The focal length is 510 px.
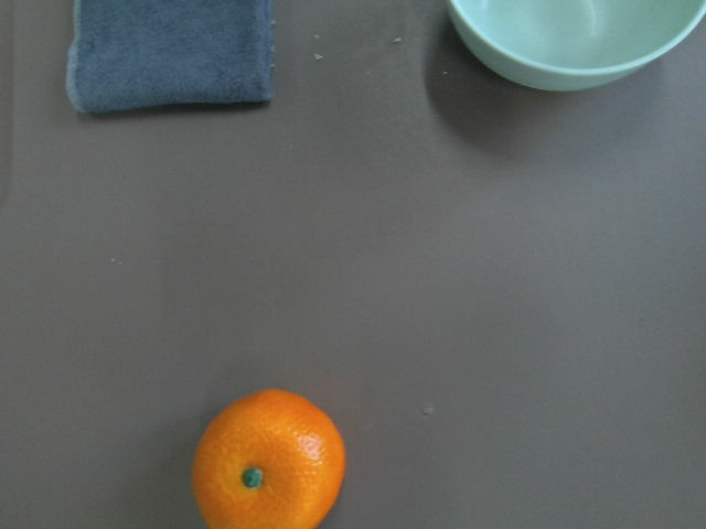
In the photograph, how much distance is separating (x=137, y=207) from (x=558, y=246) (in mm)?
250

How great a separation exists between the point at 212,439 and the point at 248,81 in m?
0.202

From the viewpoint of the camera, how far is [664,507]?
0.264 m

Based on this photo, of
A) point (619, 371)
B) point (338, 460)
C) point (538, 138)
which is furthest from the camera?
point (538, 138)

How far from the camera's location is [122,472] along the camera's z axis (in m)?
0.289

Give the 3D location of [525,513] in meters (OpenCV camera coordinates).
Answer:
(0.090, 0.132, 0.269)

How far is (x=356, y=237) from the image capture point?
298 millimetres

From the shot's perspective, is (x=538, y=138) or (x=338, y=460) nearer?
(x=338, y=460)

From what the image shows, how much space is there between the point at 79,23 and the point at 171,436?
0.260 meters

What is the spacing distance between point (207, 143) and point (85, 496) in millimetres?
217

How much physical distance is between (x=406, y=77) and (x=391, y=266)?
11.6 cm

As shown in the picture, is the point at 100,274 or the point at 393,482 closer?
the point at 393,482

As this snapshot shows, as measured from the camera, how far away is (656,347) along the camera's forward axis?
0.904 ft

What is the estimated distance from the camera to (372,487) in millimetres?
277

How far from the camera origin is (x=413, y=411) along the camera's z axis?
281mm

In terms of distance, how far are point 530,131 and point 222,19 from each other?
19.8 centimetres

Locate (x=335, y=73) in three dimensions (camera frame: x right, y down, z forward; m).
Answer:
(-0.011, -0.116, 0.313)

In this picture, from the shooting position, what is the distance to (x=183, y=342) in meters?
0.297

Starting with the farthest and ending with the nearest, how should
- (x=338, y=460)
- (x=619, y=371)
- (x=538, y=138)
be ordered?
(x=538, y=138) → (x=619, y=371) → (x=338, y=460)

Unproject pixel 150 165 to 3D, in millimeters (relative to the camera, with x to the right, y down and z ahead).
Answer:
(-125, -60, 314)

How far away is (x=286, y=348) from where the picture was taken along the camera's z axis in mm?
292

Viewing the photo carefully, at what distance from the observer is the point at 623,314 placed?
0.279 meters

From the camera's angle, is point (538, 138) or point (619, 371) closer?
point (619, 371)
